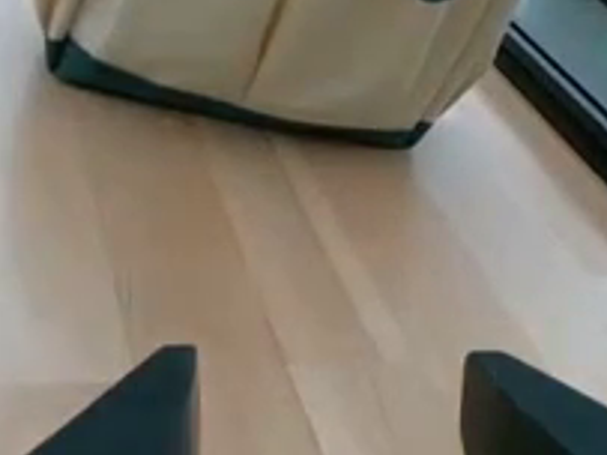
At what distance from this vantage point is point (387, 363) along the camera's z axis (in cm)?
31.6

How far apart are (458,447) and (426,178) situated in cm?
15.8

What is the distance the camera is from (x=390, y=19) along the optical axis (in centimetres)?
35.8

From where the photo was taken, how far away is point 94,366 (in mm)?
281

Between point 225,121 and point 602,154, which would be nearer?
point 225,121

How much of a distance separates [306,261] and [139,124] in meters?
0.100

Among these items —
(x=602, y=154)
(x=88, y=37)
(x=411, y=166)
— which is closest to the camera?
(x=88, y=37)

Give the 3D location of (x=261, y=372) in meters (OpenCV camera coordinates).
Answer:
(-0.013, 0.045, 0.298)

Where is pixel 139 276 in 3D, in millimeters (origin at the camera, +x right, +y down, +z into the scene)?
(-55, 16, 319)

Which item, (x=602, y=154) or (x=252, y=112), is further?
(x=602, y=154)

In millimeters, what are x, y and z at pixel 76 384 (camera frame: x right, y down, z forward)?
(-65, 45, 272)

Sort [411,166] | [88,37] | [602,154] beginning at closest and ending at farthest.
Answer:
1. [88,37]
2. [411,166]
3. [602,154]

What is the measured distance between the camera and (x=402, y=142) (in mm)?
427

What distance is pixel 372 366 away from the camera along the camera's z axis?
0.315 m

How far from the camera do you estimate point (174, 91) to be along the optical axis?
0.395m

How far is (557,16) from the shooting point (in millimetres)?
3225

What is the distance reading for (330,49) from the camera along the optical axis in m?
0.367

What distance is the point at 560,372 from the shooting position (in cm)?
33.8

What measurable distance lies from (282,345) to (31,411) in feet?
0.282

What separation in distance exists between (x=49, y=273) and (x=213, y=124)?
0.419ft

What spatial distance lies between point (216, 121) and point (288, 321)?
4.95 inches

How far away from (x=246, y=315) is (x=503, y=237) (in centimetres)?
13.3
